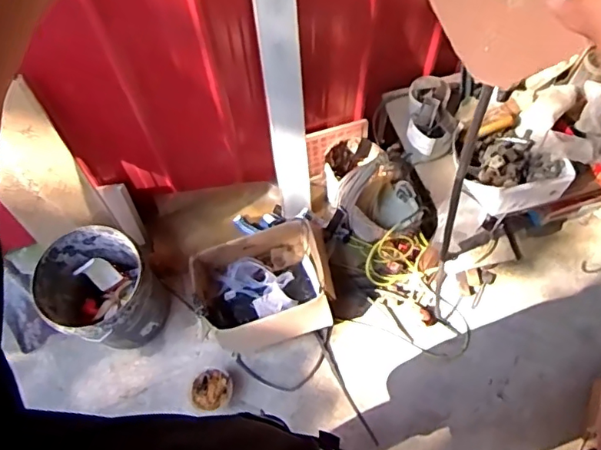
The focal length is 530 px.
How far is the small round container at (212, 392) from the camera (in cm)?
162.9
